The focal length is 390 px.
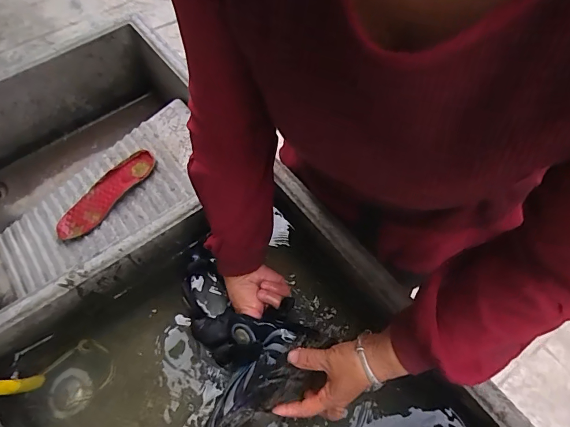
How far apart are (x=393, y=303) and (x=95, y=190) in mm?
538

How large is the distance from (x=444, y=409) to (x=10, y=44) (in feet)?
7.285

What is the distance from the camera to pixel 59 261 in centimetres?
66.2

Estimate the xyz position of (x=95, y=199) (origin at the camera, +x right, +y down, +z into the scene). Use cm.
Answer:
(-33.5, -2.4, 68.8)

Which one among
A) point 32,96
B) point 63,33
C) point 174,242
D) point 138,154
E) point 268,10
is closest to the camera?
point 268,10

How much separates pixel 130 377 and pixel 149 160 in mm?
361

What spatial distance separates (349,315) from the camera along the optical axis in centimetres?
54.8

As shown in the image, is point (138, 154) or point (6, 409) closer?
point (6, 409)

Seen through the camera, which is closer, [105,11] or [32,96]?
[32,96]

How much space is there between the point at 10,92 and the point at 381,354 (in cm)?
81.1

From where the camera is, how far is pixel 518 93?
0.205 meters

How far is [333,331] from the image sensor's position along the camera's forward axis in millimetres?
548

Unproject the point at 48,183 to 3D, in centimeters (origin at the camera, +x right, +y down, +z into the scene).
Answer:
(-48.9, -6.1, 80.7)

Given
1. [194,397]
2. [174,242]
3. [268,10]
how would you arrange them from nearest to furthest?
[268,10] → [194,397] → [174,242]

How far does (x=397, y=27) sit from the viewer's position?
8.57 inches

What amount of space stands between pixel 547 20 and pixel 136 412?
651 millimetres

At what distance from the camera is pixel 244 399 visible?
472mm

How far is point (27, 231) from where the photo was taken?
702 mm

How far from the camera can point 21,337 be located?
517 mm

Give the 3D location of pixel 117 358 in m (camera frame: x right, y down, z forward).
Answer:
(-0.257, 0.222, 0.600)

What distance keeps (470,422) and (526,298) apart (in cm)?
24.0

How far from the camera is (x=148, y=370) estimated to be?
1.992 ft
